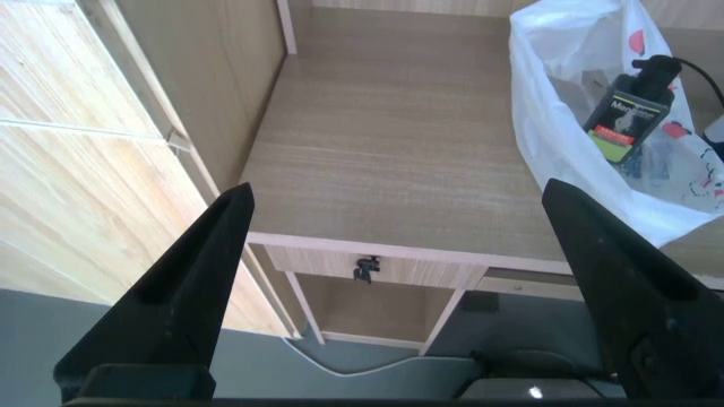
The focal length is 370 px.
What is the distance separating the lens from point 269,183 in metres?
0.445

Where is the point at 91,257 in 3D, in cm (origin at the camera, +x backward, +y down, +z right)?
(-65.0, 8.1, -47.1)

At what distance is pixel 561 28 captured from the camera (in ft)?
1.571

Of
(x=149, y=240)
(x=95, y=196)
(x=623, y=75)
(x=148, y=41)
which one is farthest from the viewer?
(x=149, y=240)

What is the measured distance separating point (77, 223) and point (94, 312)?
2.725ft

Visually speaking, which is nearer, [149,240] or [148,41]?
[148,41]

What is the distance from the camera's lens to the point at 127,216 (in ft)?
1.583

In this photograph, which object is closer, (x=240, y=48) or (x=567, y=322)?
(x=240, y=48)

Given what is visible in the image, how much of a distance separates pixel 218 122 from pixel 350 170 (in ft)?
0.519

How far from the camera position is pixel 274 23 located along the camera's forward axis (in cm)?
52.6

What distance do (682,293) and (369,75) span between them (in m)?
0.527

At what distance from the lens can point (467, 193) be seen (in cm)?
43.9

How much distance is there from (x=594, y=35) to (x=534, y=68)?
0.155 metres

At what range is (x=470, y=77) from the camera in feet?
1.832

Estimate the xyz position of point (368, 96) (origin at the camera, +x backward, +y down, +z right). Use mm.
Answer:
(-531, -162, 11)

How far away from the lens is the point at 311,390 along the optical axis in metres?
0.962

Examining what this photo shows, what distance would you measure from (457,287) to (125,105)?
1.457ft

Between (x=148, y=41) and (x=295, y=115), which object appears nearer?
(x=148, y=41)

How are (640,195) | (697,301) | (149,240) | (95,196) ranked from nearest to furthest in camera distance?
(697,301), (640,195), (95,196), (149,240)

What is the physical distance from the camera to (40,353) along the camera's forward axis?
1.097m

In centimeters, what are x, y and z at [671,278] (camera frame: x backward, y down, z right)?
(-8.5, 1.5, 7.1)

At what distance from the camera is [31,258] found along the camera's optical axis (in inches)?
28.74

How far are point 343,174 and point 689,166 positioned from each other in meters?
0.392
